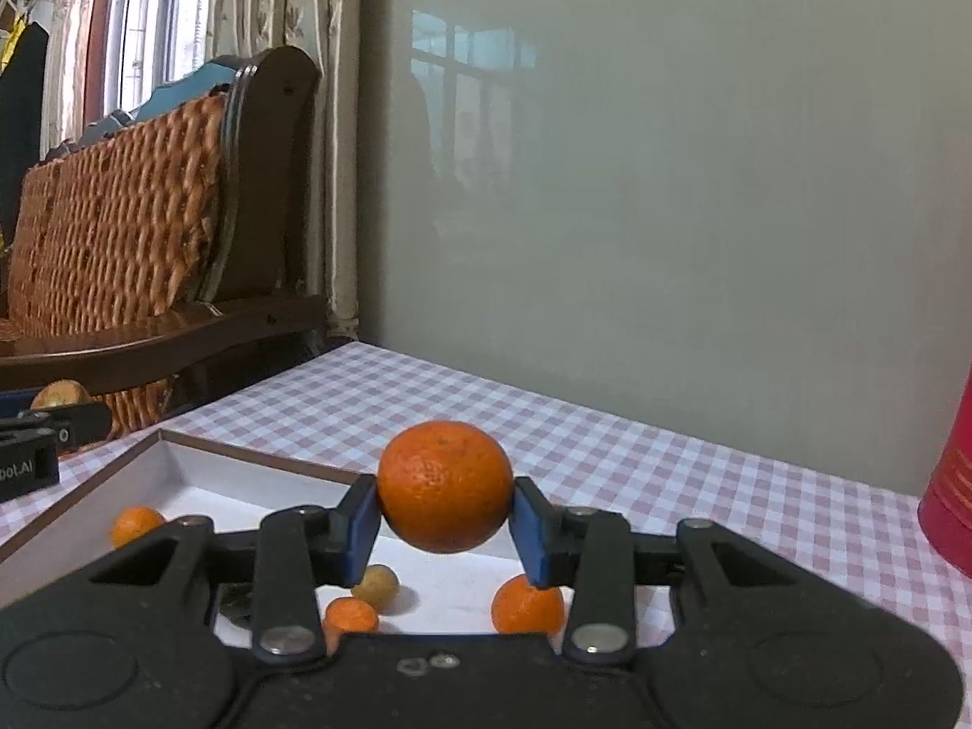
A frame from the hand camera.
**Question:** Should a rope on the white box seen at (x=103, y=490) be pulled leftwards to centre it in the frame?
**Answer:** no

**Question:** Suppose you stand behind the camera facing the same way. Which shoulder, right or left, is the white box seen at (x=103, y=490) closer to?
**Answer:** left

